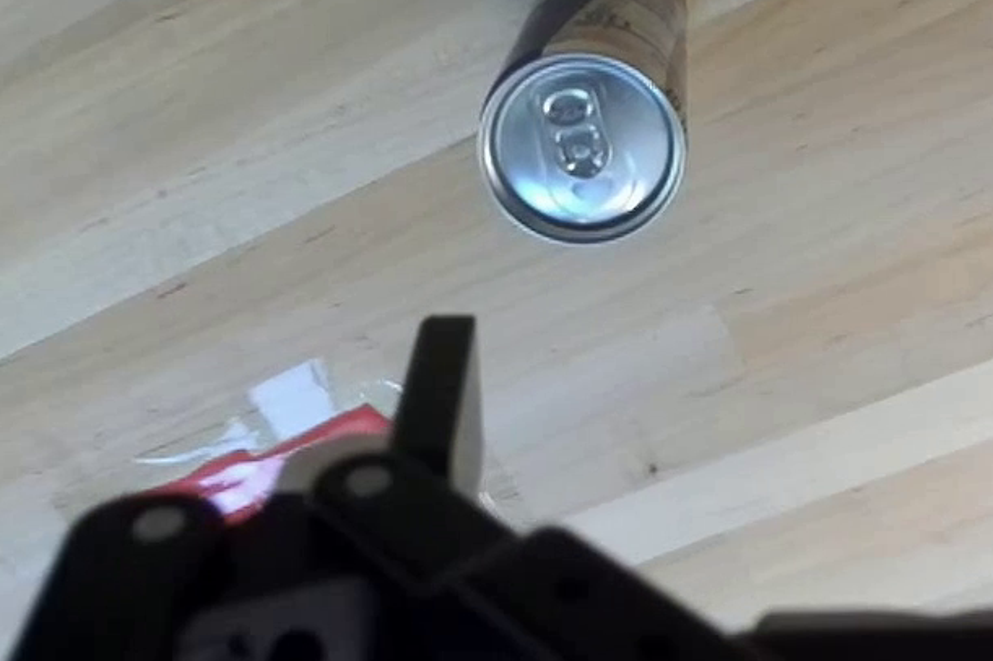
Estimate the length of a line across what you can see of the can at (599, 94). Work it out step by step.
Real size: about 4.7 cm
Edge pixels: (489, 94), (683, 94)
Apparent size = 683 - 489 = 194 px
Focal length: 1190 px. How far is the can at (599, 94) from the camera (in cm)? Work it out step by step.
Depth = focal length * real size / apparent size = 1190 * 4.7 / 194 = 28.8 cm
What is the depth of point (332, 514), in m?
0.11
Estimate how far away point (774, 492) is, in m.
0.49
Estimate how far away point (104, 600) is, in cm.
9.8
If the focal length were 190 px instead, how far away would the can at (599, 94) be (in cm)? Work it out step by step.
Depth = focal length * real size / apparent size = 190 * 4.7 / 194 = 4.6 cm
